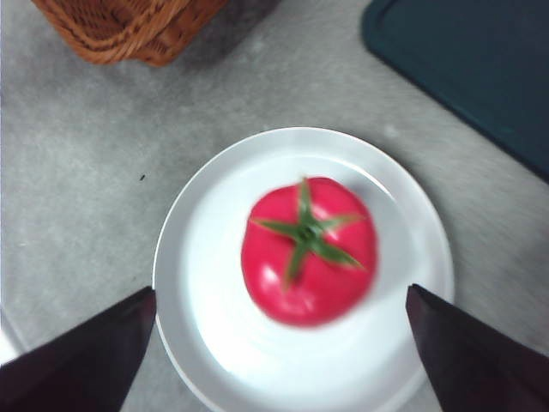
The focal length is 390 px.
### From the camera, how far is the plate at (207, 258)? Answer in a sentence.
In this image, the depth of the plate at (207, 258) is roughly 26.8 cm.

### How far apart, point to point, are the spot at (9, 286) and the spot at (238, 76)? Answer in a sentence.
The spot at (238, 76) lies at a distance from the spot at (9, 286) of about 24.6 cm.

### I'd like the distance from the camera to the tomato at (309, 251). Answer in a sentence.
Along the camera's viewing axis, the tomato at (309, 251) is 19.4 cm out.

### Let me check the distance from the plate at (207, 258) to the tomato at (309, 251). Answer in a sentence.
As the crow flies, the plate at (207, 258) to the tomato at (309, 251) is 10.0 cm.

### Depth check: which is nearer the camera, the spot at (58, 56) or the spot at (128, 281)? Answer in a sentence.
Comparing the spot at (58, 56) with the spot at (128, 281), the nearer to the camera is the spot at (128, 281).

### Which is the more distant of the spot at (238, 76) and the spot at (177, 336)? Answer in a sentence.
Depth comparison of the spot at (238, 76) and the spot at (177, 336): the farther is the spot at (238, 76).

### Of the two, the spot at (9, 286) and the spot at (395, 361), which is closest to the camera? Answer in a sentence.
Of the spot at (9, 286) and the spot at (395, 361), the camera is closer to the spot at (395, 361).

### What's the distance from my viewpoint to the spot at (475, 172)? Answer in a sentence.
The spot at (475, 172) has a depth from the camera of 24.1 cm.

